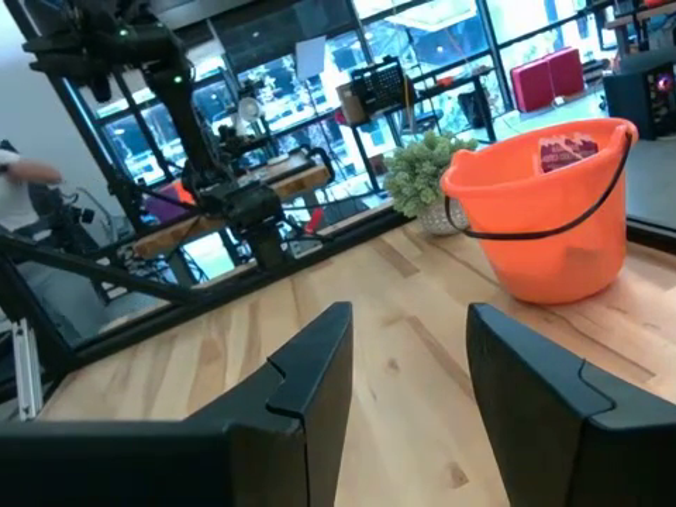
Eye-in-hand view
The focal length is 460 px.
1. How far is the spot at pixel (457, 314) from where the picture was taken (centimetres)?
44.9 cm
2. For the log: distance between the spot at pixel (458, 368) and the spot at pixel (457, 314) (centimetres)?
8.2 cm
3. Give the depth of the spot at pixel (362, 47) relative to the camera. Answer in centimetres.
364.3 cm
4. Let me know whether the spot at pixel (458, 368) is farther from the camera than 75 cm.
nope
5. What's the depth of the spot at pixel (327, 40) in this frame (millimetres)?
3614 mm
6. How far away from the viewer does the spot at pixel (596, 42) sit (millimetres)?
3792 mm
